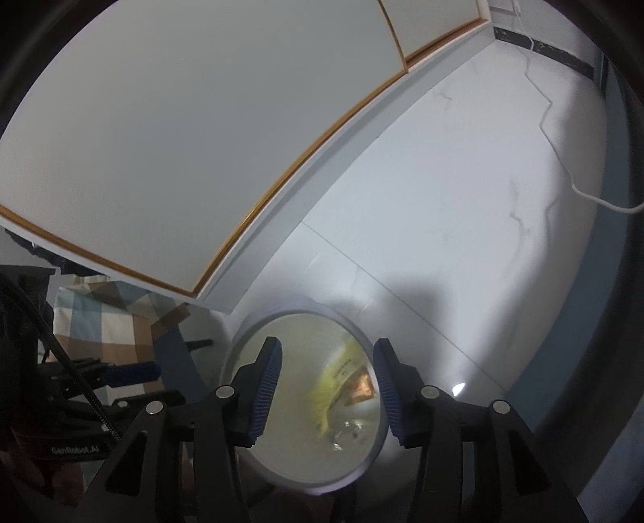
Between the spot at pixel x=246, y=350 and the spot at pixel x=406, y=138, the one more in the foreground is the spot at pixel x=246, y=350.
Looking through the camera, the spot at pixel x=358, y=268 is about 19.1 inches away.
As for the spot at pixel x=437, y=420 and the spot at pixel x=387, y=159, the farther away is the spot at pixel x=387, y=159.
